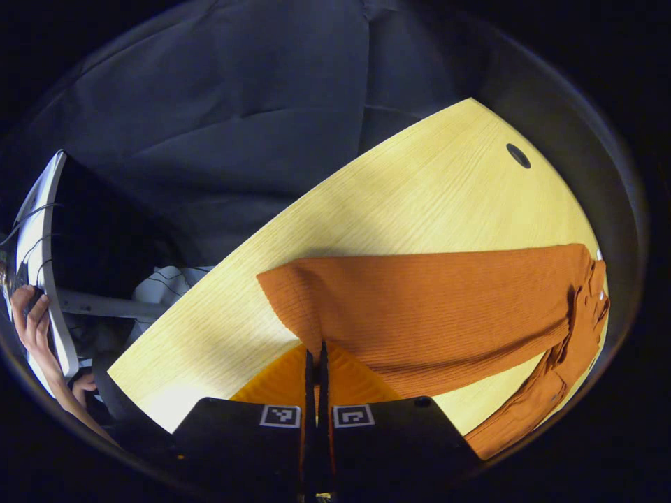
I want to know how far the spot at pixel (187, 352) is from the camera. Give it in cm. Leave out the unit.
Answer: 11.8
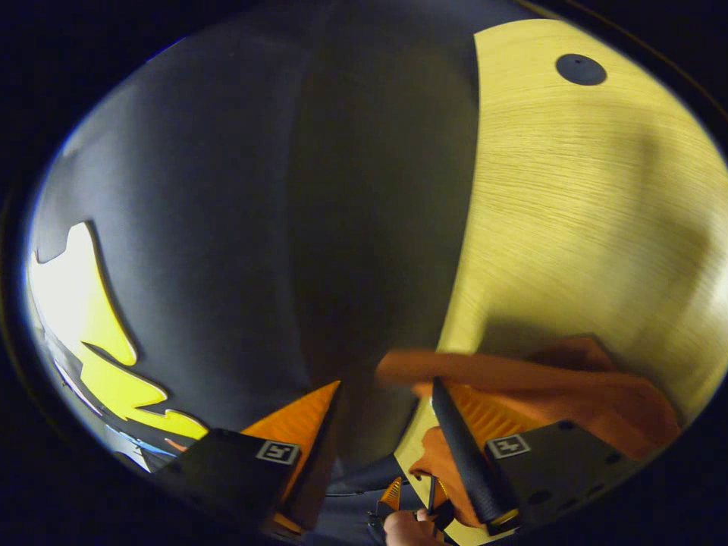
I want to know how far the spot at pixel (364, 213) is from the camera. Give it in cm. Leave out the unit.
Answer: 21.9
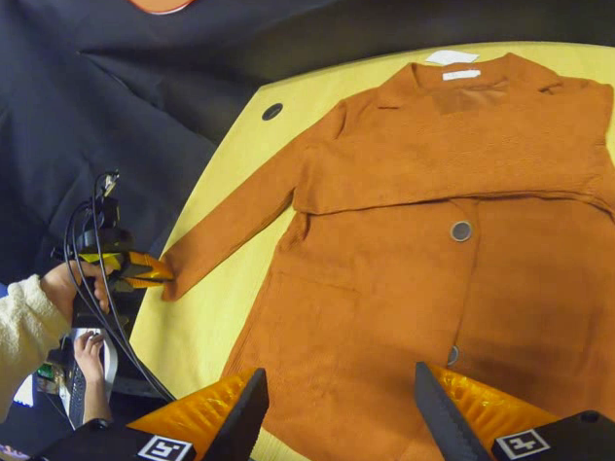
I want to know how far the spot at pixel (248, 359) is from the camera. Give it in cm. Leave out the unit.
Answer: 35.9
